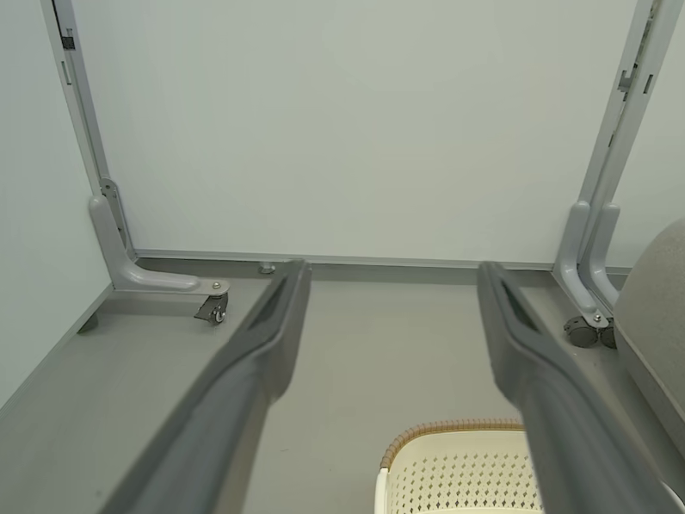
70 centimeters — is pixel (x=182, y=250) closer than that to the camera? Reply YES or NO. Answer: NO
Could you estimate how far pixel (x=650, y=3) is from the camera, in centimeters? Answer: 66.5 centimeters
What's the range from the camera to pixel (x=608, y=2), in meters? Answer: 0.668 meters
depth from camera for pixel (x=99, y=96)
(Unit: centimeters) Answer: 78.0 centimeters
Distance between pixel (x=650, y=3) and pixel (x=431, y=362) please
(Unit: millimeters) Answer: 746 millimeters
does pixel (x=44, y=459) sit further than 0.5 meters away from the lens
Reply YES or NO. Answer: YES
